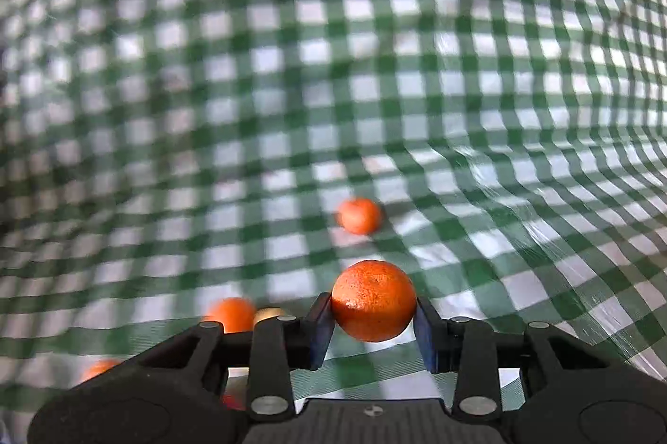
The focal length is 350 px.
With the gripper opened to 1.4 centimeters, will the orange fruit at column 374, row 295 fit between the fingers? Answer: No.
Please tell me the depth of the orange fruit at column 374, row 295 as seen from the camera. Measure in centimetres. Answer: 11.8
